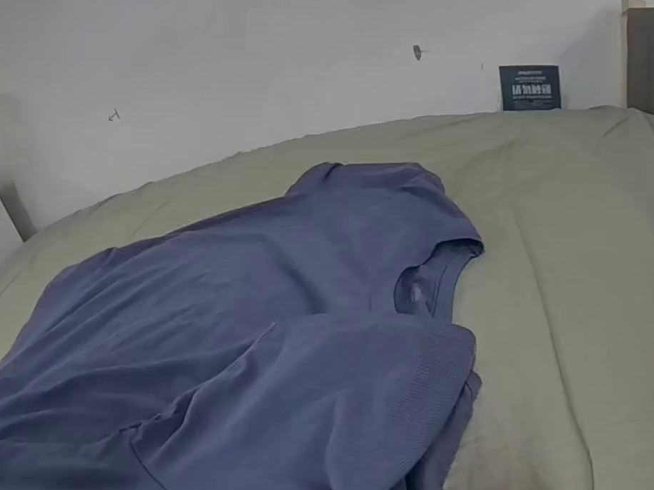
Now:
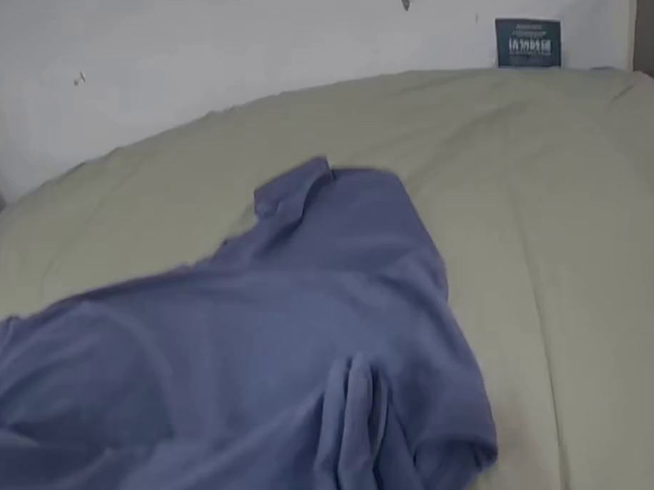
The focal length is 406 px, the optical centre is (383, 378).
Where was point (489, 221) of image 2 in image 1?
[496, 228]
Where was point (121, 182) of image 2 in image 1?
[159, 207]
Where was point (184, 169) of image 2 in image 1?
[220, 196]
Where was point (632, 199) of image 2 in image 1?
[619, 208]
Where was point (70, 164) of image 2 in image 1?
[101, 196]
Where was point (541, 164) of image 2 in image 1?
[540, 185]
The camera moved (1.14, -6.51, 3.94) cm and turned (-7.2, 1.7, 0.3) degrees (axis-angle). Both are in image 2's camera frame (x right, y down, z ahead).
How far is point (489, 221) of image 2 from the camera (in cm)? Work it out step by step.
Match in image 1: (496, 228)
Lens distortion: too large to triangulate
Estimated depth: about 32.9 cm
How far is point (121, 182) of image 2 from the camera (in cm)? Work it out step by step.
Match in image 1: (159, 207)
Lens distortion: too large to triangulate
Estimated depth: about 62.6 cm
